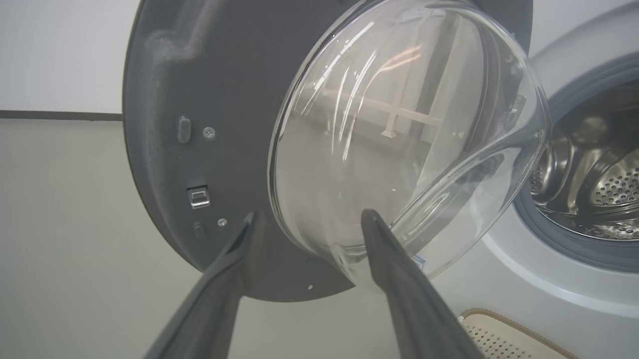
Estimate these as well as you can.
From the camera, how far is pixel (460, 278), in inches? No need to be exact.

21 in.

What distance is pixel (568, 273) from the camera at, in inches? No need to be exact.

16 in.

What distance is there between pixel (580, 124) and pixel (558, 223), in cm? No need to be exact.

16 cm.

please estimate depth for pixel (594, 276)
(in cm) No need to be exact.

39 cm.

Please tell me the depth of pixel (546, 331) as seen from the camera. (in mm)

455 mm.

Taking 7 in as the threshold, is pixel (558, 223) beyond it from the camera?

Yep.

